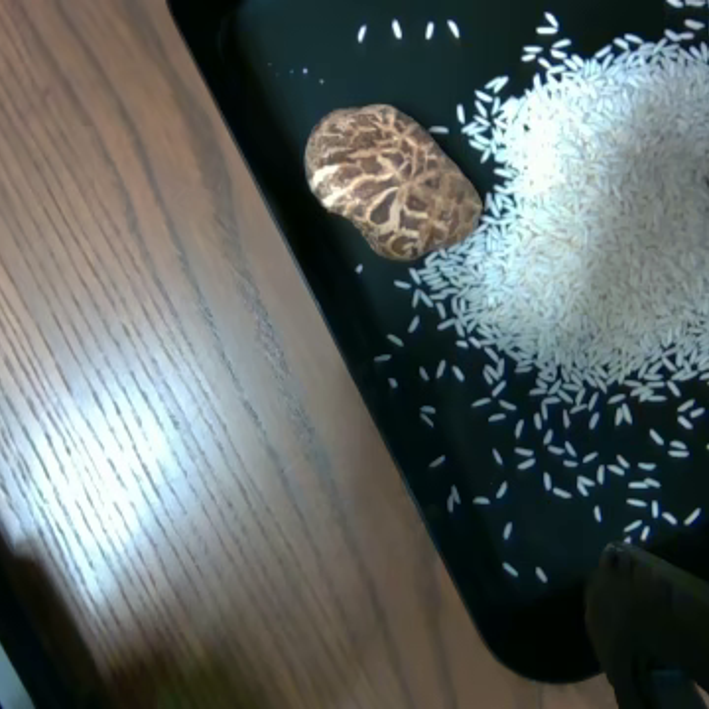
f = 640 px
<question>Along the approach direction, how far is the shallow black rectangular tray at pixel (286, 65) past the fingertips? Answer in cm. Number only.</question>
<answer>19.0</answer>
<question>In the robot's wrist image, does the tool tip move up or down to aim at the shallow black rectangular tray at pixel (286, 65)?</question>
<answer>up</answer>
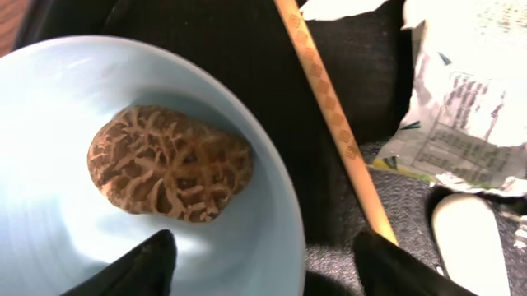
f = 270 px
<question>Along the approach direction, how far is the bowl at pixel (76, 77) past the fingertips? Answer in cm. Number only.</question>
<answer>1.9</answer>
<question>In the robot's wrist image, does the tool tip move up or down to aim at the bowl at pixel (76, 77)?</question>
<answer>up</answer>
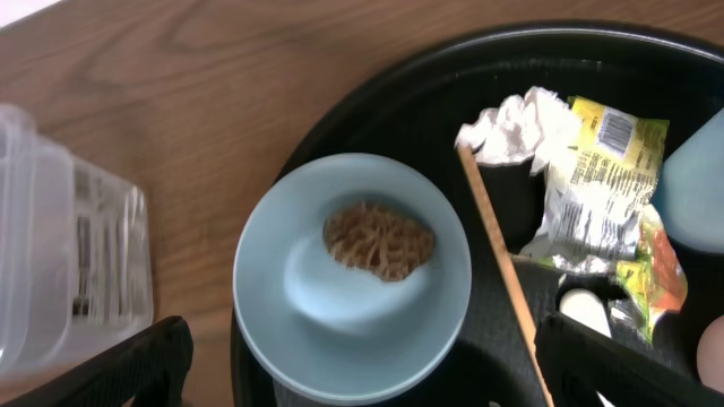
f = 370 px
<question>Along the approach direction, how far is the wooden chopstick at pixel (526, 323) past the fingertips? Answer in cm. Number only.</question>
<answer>8.4</answer>
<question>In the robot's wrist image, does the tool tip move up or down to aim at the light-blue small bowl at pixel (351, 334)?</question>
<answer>down</answer>
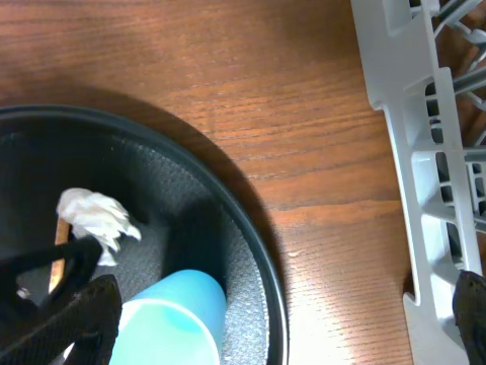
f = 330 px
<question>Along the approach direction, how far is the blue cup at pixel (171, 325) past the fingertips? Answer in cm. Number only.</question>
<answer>10.9</answer>
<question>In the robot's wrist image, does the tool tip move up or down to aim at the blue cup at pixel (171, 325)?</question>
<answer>down</answer>
